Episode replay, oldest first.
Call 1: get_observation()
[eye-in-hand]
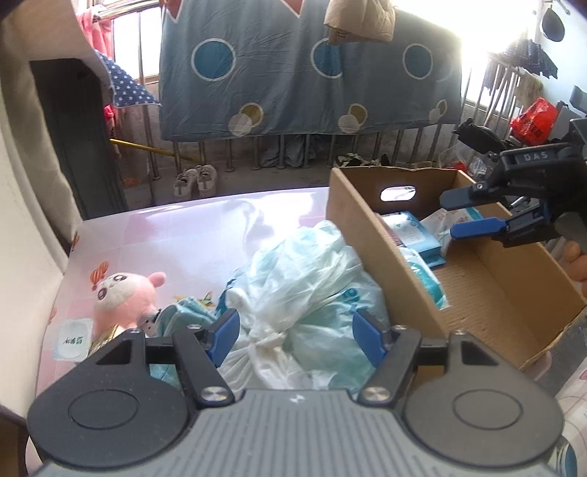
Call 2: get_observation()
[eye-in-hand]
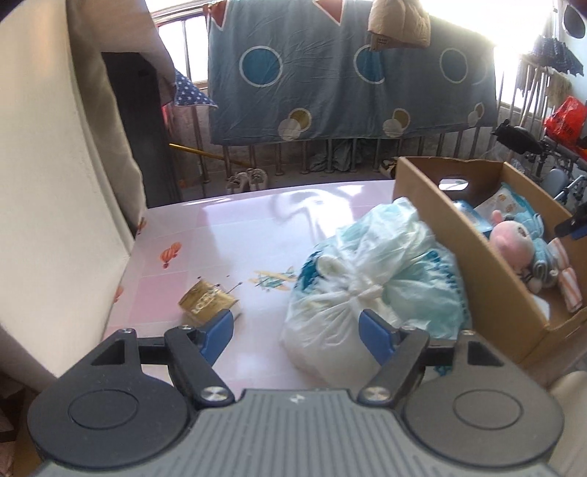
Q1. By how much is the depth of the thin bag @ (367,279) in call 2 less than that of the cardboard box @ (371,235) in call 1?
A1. 0.048 metres

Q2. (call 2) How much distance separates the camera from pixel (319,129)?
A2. about 1.366 metres

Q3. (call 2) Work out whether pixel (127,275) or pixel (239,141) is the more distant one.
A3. pixel (239,141)

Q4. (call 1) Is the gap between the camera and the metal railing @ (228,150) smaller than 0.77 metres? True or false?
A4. false

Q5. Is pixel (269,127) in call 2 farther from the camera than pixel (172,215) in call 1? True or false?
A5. true

